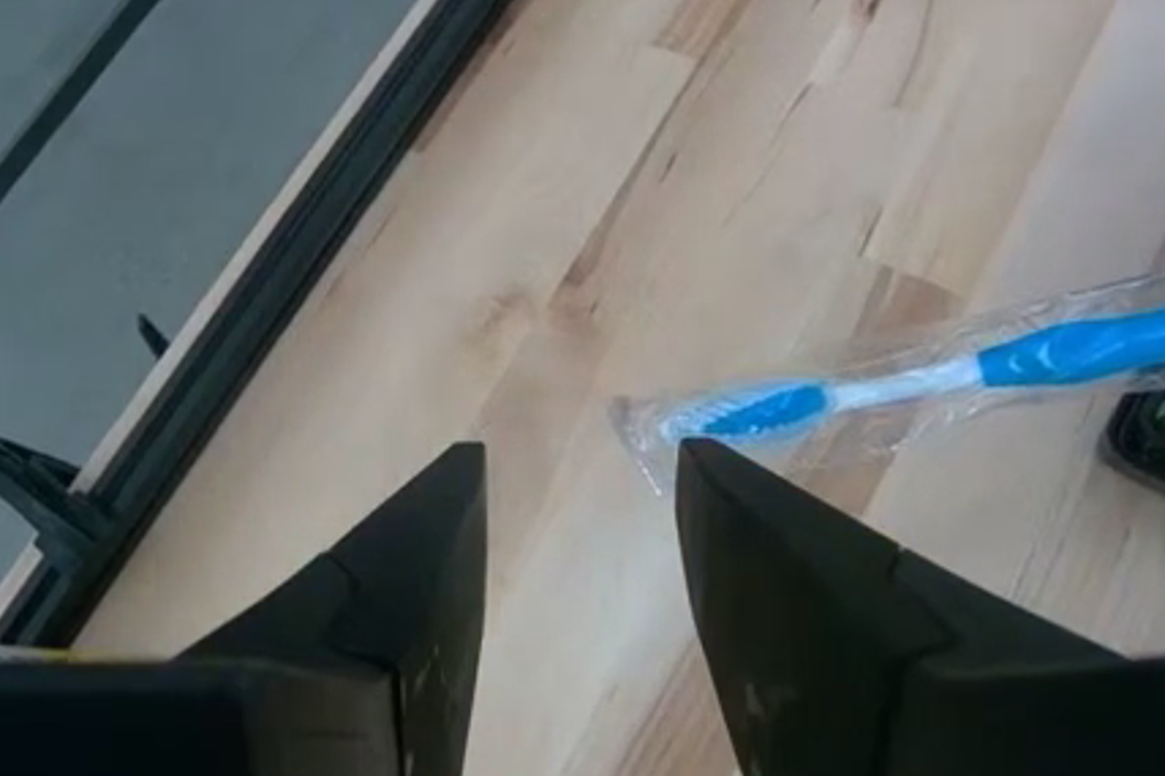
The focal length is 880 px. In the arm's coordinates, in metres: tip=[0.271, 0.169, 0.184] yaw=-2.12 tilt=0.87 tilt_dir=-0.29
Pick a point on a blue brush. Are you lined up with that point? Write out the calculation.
Blue brush: pixel (1049, 352)
Where the gripper would land if lowered straight down: (726, 648)
Gap right in the image ≈ 0.077 m
Gap up in the image ≈ 0.038 m
Image right, in the arm's axes = (cos(yaw), sin(yaw)) = (cos(-2.12), sin(-2.12)) = (-0.522, -0.853)
Image up, in the arm's axes = (-sin(yaw), cos(yaw)) = (0.853, -0.522)
Move = gap right × image right + gap up × image up = 0.077 × (-0.522, -0.853) + 0.038 × (0.853, -0.522) = (-0.008, -0.086) m
New position = tip + move = (0.271, 0.169) + (-0.008, -0.086) = (0.263, 0.083) m
Length of the move = √((-0.008)² + (-0.086)²) = 0.086 m
Lined up (within 0.02 m)? 0.086 ≥ 0.02, so no
